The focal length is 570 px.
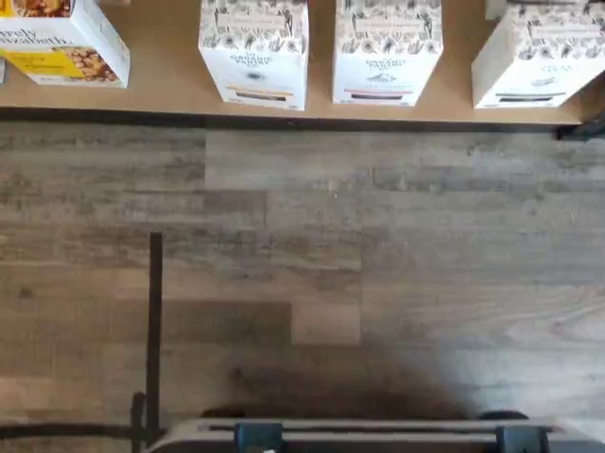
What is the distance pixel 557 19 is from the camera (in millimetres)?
646

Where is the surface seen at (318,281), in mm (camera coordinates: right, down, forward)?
(11, 69, 870)

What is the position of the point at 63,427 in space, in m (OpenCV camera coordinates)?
(-0.364, 0.282, 0.847)

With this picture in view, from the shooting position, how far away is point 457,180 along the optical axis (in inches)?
34.95

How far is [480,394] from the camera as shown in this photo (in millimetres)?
846

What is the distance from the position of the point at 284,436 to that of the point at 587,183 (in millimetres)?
635

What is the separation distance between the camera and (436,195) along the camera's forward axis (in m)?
0.885

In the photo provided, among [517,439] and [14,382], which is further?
[14,382]

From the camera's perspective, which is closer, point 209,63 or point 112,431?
point 209,63

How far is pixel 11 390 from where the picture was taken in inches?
33.64

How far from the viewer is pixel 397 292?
86.6 cm

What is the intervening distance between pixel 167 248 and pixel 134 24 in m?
0.335

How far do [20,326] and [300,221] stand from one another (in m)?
0.451

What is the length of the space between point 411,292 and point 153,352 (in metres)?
0.400

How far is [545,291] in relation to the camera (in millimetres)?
867

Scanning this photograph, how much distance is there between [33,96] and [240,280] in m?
0.402

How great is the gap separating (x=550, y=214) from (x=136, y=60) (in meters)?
0.663

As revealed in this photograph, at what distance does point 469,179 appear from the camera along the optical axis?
0.888 meters

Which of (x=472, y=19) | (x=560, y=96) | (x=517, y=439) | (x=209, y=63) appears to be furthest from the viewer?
(x=472, y=19)

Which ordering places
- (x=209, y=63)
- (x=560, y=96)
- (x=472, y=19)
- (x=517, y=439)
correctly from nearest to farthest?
1. (x=517, y=439)
2. (x=209, y=63)
3. (x=560, y=96)
4. (x=472, y=19)

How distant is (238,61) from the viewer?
0.682 m

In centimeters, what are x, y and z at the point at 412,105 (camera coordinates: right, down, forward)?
(14.7, -19.0, 82.2)

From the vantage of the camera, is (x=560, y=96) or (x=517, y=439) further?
(x=560, y=96)
